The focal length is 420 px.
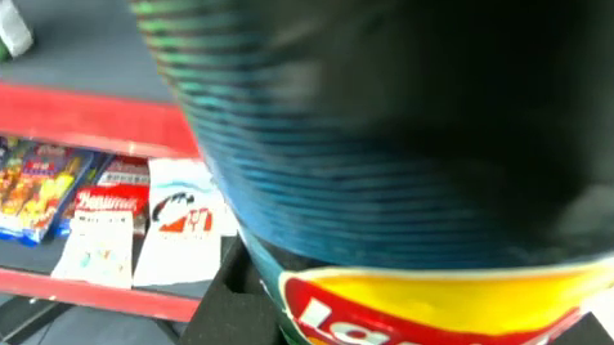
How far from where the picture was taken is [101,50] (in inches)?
14.91

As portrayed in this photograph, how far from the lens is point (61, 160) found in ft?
2.625

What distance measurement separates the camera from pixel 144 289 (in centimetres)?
67.3

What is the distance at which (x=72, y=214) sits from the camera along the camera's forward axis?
0.742m

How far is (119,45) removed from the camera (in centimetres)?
38.4

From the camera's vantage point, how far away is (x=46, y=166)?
0.792m

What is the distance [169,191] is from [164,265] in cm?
12.9

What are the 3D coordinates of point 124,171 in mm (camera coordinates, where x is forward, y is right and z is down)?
(789, -329, -1)

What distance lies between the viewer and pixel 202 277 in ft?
2.195

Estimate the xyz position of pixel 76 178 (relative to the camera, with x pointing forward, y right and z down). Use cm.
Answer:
(78.0, -40.8, 1.1)

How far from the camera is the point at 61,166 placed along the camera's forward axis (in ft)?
2.601

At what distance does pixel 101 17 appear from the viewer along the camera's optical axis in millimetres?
409

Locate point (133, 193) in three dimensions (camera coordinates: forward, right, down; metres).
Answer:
(0.748, -0.297, 0.037)

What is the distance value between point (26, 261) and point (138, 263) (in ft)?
0.599
